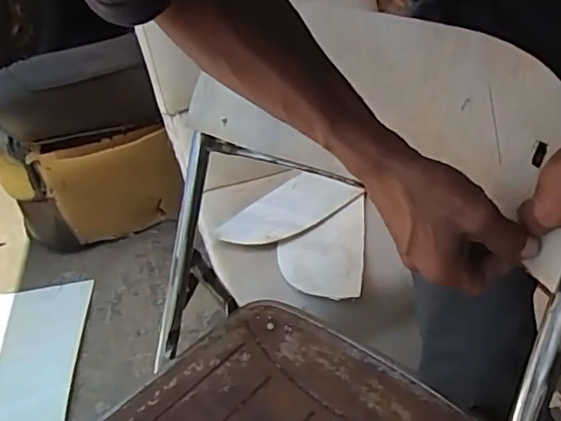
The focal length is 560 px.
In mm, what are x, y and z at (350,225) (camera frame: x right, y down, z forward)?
(126, 26, 986)

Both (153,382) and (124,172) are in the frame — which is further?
(124,172)

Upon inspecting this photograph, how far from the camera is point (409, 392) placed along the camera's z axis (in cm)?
58.4

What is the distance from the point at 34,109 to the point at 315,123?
1128mm

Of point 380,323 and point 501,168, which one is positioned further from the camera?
point 380,323

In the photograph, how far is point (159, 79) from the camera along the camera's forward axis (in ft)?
3.808

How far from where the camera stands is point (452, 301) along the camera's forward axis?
1.656 feet

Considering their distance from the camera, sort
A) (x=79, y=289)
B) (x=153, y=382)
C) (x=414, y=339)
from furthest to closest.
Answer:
(x=79, y=289) → (x=414, y=339) → (x=153, y=382)

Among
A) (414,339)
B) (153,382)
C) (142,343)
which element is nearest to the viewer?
(153,382)

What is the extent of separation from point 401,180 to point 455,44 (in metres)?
0.150

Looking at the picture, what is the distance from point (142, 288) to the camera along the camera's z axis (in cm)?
140.0

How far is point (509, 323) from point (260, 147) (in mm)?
304

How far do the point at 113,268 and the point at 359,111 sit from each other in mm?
1227

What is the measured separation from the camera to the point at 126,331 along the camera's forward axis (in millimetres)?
1302

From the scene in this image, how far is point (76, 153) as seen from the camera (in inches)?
55.63

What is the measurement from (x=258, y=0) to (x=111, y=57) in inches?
44.02

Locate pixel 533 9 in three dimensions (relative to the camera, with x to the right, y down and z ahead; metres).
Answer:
(0.195, -0.155, 0.419)

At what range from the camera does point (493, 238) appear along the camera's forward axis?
1.204ft

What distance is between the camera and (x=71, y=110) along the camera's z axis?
1.368 metres

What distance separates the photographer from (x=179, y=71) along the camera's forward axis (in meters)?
1.179

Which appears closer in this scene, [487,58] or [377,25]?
[487,58]

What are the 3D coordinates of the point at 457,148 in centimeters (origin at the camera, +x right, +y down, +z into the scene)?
(14.7, -5.1, 45.6)

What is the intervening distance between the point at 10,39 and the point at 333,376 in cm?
118.6
